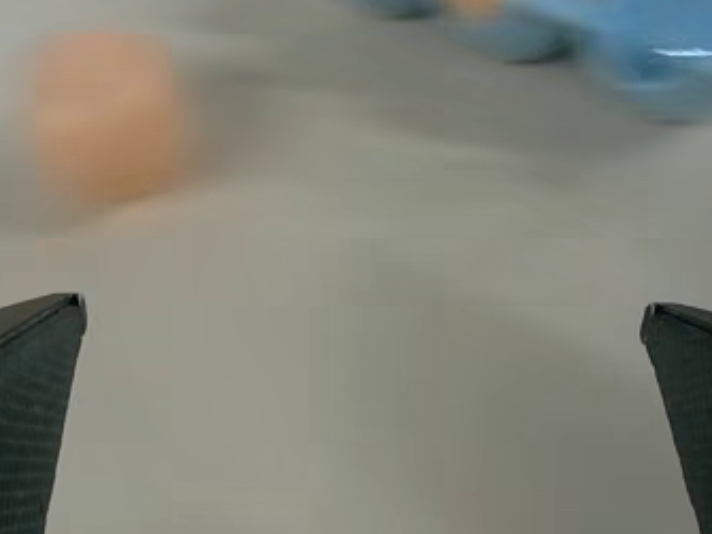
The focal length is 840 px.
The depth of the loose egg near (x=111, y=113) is 7.3 inches.
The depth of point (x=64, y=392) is 3.7 inches.
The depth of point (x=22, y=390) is 3.1 inches.
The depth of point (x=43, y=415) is 3.3 inches.
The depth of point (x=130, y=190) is 7.8 inches.
